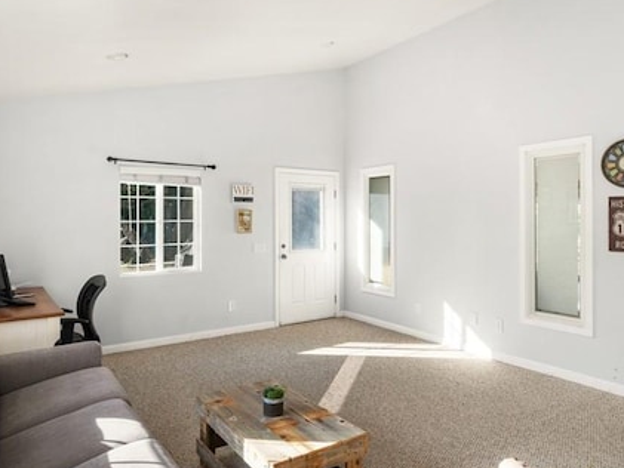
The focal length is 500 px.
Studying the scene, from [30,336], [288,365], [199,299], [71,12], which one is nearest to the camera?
[71,12]

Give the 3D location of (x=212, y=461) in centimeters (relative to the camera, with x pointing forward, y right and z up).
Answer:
(278, -54, -123)

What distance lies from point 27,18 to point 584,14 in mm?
4113

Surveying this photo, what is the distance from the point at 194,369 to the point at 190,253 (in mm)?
1570

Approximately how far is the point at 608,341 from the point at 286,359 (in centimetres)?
289

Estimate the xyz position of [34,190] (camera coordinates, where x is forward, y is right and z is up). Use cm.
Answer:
(498, -267, 43)

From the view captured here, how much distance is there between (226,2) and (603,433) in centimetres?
376

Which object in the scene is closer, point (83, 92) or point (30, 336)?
point (30, 336)

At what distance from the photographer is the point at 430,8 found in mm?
4670

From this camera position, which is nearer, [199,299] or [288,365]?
[288,365]

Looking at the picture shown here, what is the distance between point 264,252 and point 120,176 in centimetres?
190

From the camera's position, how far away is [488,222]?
495 cm

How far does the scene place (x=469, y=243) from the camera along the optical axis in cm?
517

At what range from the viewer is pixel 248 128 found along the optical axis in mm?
6146

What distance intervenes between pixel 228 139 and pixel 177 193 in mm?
891

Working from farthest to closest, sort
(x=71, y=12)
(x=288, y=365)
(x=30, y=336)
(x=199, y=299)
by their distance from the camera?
(x=199, y=299) → (x=288, y=365) → (x=30, y=336) → (x=71, y=12)

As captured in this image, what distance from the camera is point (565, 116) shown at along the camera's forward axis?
422cm

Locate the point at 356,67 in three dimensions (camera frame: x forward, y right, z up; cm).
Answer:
(670, 61, 226)

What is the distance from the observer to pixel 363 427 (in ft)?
11.2

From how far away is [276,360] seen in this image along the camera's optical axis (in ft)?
16.4

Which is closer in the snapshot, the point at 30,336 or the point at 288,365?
the point at 30,336

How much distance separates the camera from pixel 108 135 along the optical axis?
17.3 feet

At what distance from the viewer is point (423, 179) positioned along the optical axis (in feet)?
18.7
